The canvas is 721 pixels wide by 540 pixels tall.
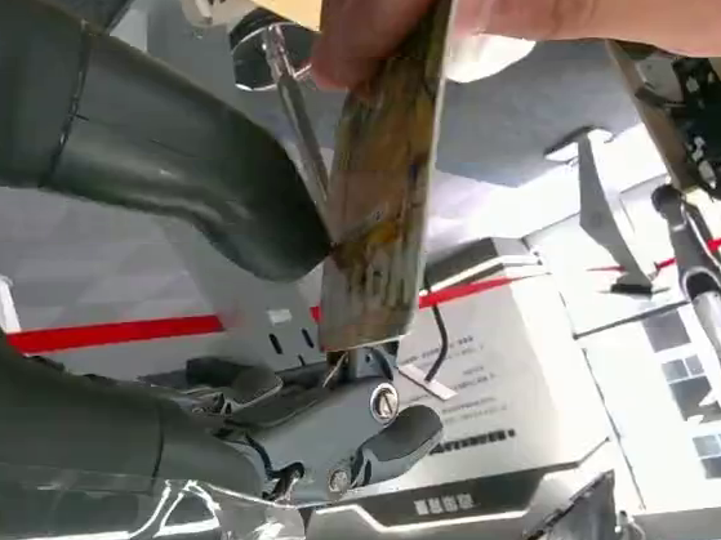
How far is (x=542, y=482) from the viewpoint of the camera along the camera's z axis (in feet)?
16.770

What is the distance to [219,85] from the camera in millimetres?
1362

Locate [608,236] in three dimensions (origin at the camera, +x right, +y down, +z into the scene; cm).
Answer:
(138.9, -18.7, 323.5)

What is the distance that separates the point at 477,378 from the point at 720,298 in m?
4.001

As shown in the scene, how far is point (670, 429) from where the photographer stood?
537.5cm

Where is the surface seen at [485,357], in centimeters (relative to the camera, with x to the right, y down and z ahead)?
(119.6, 85.1, 545.0)

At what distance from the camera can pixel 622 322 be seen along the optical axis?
5638 millimetres

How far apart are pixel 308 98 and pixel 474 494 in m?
4.634

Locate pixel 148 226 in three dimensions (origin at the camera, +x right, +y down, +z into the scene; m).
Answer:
(-1.029, -0.213, 2.655)

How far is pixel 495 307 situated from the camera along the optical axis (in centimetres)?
541.2

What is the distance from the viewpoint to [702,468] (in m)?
5.210

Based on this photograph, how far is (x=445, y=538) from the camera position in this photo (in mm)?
5660

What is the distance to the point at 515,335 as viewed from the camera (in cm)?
529.9

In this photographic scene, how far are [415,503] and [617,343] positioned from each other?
8.614ft

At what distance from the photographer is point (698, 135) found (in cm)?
163.4
